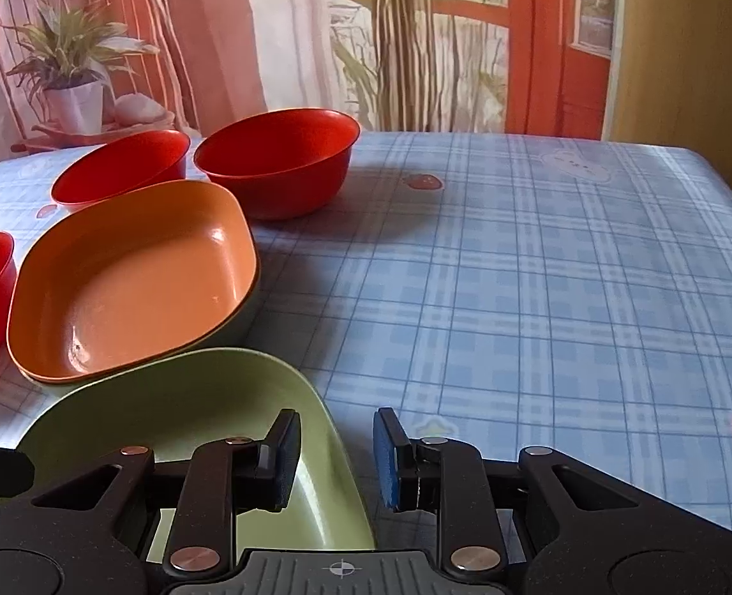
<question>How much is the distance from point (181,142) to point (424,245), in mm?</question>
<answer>Around 211 millimeters.</answer>
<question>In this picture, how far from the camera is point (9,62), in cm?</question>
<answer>Its depth is about 58 centimeters.</answer>
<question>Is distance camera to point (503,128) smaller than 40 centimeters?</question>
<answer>No</answer>
